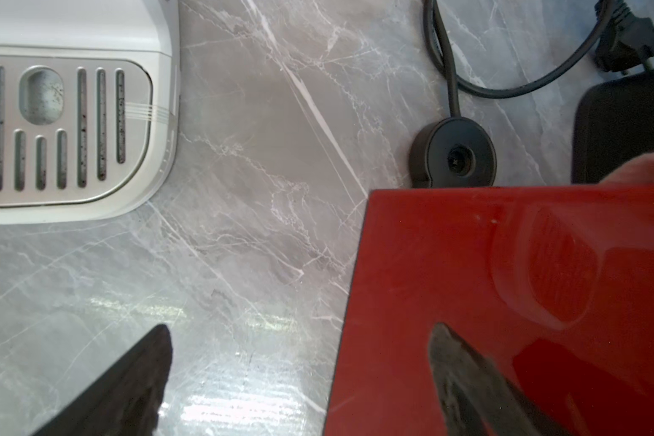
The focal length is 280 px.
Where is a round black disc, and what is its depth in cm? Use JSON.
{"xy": [453, 159], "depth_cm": 20.3}
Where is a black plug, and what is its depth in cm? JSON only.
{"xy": [630, 43], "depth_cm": 23.2}
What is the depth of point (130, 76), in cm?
15.1
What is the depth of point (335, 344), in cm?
19.0
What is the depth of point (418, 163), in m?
0.20
